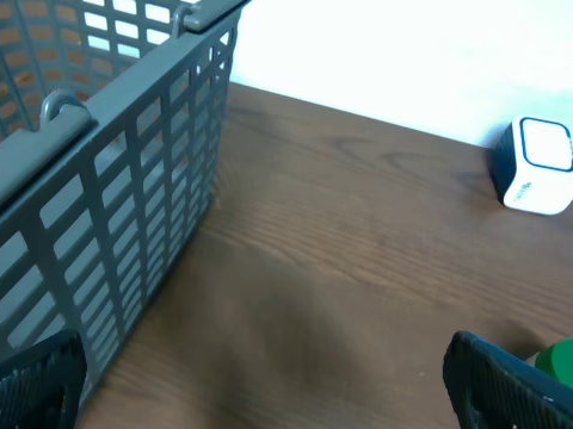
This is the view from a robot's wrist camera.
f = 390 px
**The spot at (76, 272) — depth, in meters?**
Around 0.201 meters.

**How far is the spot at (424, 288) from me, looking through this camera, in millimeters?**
Looks like 450 millimeters.

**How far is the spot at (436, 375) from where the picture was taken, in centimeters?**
Approximately 38.2 centimeters.

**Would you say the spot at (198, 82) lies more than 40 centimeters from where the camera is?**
nope

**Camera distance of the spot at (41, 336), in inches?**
About 7.2 inches.

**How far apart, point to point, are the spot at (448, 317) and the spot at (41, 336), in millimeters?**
The distance is about 388 millimeters.

